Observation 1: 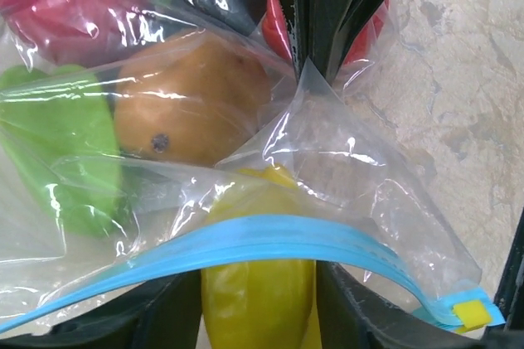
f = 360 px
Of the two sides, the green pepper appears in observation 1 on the left.
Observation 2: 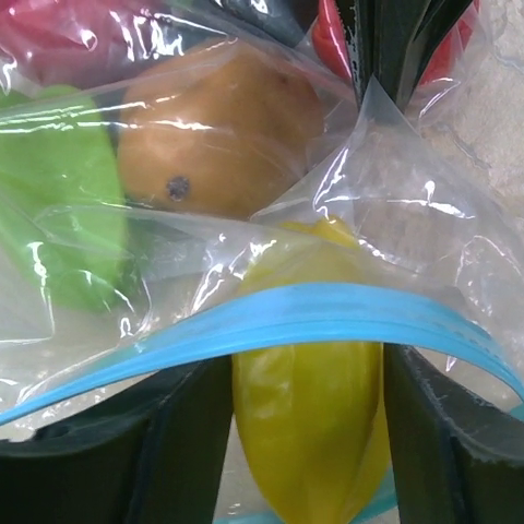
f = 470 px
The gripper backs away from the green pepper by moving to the right.
